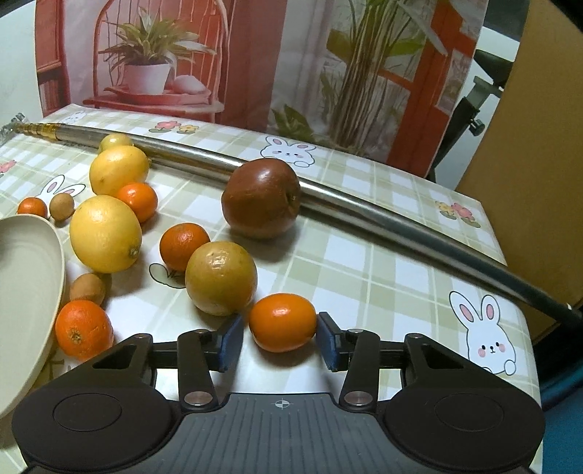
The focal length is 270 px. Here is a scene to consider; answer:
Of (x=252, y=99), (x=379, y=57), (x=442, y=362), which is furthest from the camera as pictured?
(x=252, y=99)

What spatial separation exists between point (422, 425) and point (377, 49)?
1.888 feet

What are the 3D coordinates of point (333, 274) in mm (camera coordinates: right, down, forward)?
(42, 15, 211)

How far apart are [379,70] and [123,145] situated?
1.569 feet

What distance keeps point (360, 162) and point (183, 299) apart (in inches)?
12.09

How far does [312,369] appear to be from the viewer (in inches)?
6.18

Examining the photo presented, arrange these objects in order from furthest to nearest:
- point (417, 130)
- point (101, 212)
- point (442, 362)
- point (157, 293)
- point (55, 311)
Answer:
point (417, 130) > point (157, 293) > point (101, 212) > point (55, 311) > point (442, 362)

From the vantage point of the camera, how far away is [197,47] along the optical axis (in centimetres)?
45.2

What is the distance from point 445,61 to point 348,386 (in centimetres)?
60.0

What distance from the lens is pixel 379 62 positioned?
410 mm

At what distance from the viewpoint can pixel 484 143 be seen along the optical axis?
330 mm

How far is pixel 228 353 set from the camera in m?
0.107

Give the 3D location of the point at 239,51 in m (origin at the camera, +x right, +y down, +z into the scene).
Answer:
(-0.085, -0.429, 0.454)

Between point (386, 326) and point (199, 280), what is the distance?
0.134 m

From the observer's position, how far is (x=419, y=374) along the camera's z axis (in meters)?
0.063

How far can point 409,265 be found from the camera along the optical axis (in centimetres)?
23.0

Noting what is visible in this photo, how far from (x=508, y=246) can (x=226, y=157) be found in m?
0.420

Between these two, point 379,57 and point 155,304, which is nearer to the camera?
point 155,304

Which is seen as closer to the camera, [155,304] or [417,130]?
[155,304]

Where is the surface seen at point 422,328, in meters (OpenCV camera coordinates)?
(0.111, 0.057, 0.186)

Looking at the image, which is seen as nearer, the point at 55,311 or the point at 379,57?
the point at 55,311

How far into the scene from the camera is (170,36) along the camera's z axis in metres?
0.429

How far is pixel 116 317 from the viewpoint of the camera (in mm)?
159
